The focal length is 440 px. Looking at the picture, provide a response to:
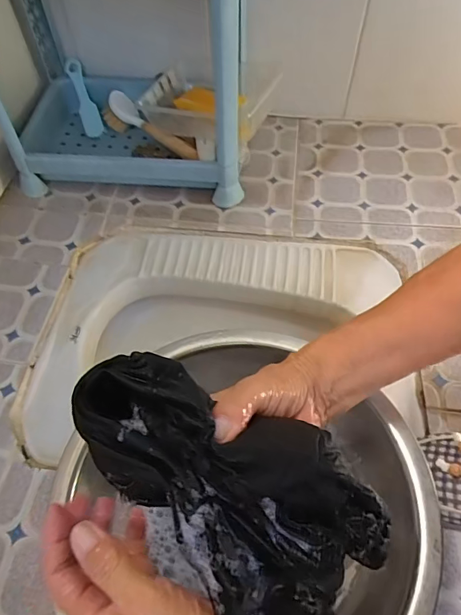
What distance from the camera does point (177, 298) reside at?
694 mm

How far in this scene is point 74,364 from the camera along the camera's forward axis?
59.4cm

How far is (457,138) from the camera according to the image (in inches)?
31.83

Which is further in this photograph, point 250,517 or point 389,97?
point 389,97

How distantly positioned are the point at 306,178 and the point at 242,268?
0.226 meters

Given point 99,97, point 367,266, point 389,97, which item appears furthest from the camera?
point 389,97

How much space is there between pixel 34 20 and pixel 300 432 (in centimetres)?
83.4

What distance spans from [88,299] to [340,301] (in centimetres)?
36.6

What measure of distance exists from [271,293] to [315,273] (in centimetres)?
7.4

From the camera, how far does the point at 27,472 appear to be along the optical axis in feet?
1.630

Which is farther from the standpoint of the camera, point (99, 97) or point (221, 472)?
point (99, 97)

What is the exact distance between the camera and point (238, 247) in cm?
68.8

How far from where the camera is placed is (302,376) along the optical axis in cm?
34.1

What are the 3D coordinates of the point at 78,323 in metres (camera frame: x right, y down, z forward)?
(-0.215, 0.022, 0.625)

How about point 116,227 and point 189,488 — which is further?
point 116,227

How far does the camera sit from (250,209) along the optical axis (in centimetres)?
73.2

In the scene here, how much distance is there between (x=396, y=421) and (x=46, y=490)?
0.376m

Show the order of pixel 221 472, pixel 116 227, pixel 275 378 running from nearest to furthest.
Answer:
pixel 221 472, pixel 275 378, pixel 116 227

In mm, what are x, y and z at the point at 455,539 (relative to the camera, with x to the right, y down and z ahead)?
(226, 233, 442)

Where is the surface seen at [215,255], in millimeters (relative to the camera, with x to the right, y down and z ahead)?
(-23, -81, 680)

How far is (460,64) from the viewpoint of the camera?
2.789 ft

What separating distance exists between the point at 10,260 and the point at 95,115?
0.340 m

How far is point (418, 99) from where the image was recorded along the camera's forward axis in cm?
93.9
